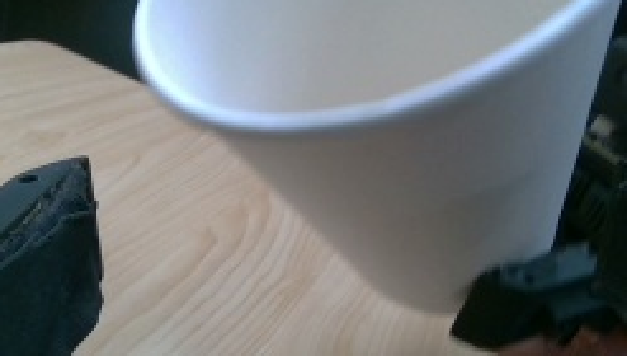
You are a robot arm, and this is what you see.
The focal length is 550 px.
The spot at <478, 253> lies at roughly 5 in from the camera.
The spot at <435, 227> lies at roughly 4 in from the camera.
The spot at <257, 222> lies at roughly 17 in from the camera.
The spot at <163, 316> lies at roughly 12 in from the camera.
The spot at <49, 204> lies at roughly 3 in from the camera.
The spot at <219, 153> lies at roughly 20 in from the camera.
